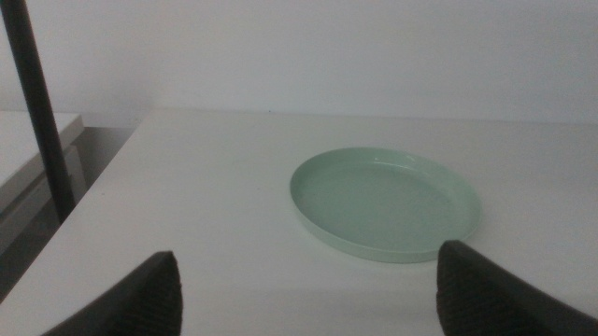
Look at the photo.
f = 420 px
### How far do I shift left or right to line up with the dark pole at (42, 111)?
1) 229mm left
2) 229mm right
1

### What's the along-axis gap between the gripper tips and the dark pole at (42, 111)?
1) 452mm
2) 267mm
2

